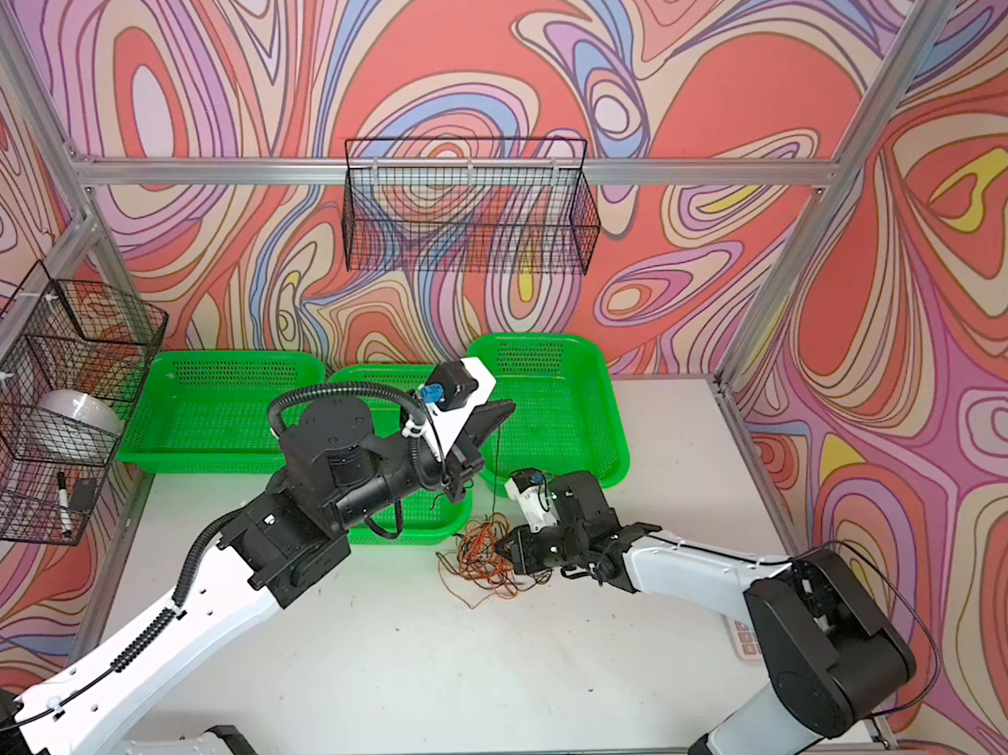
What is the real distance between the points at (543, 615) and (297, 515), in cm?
55.2
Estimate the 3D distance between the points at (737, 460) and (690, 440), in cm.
9.2
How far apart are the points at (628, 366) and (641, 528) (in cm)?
64.9
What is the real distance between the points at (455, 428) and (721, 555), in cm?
30.1
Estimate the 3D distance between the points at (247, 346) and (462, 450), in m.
0.830
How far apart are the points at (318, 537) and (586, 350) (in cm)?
89.2
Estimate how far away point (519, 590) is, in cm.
91.1
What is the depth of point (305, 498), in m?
0.488
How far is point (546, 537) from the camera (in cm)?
81.6
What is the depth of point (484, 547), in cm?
93.7
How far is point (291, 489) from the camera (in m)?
0.503
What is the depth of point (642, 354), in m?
1.258
